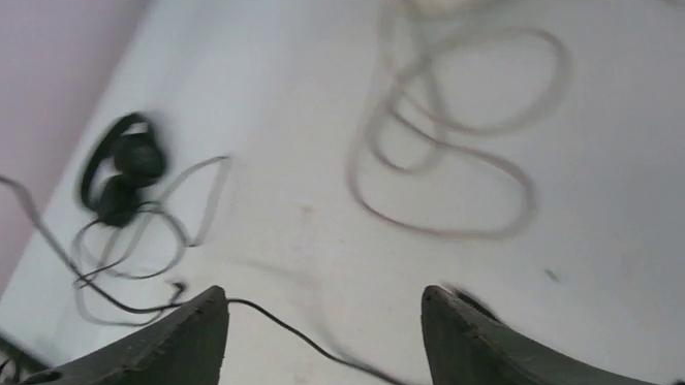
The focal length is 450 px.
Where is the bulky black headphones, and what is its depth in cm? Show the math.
Location: (136, 155)
Edge pixels: (94, 211), (153, 126)
Span in the image = √((153 - 94)² + (211 - 126)²) = 103 px
Real span ≈ 14.1 cm
Distance = focal length × real span / span in the image = 450 × 14.1 / 103 = 61.6 cm
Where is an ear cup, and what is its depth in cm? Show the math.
Location: (119, 201)
Edge pixels: (107, 224), (129, 183)
Span in the image = √((129 - 107)² + (224 - 183)²) = 47 px
Real span ≈ 5.9 cm
Distance = focal length × real span / span in the image = 450 × 5.9 / 47 = 56.5 cm
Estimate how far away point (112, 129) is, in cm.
67.0
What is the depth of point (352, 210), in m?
0.44
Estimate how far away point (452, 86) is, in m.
0.44
